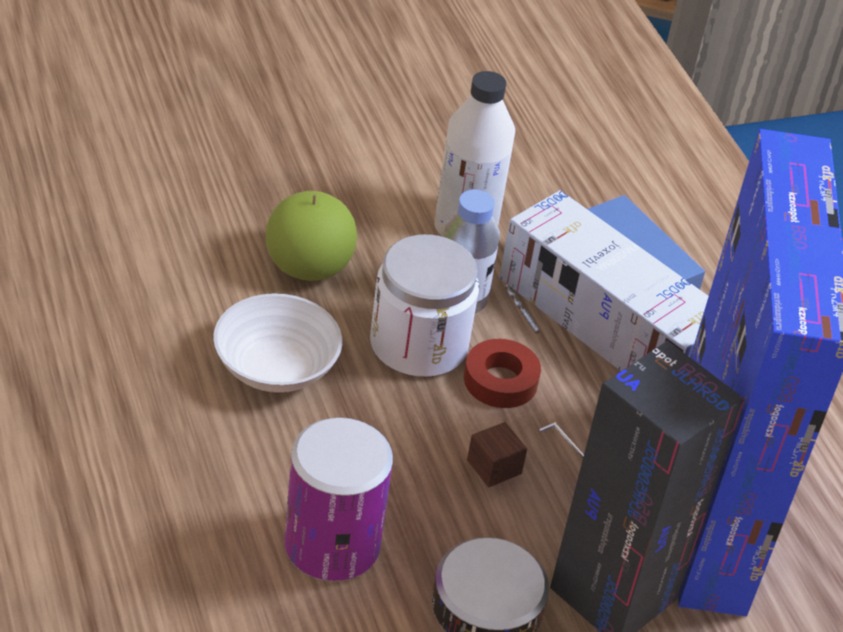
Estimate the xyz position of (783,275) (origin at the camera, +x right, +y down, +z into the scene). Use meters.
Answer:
(0.243, -0.027, 1.179)

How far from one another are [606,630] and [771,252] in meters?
0.319

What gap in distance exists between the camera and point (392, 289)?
1440 millimetres

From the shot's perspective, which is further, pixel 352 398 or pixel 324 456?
pixel 352 398

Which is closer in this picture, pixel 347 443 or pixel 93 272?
pixel 347 443

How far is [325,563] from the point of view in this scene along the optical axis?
1.309 m

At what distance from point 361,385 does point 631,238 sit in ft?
1.001

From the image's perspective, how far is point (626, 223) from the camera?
5.324ft

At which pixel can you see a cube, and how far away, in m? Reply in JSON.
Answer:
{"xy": [496, 454], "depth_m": 1.395}

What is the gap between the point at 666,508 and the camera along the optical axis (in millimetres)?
1208

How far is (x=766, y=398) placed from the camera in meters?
1.181

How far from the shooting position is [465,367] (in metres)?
1.485

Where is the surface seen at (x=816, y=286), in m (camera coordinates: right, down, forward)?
(0.264, -0.020, 1.175)

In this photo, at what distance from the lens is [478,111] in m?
1.531

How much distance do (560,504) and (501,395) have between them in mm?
112

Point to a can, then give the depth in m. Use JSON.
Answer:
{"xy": [489, 588], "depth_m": 1.296}

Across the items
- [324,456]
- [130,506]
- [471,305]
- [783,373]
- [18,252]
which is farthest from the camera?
[18,252]

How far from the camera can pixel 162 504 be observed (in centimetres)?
136.5

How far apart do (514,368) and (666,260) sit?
0.193 m
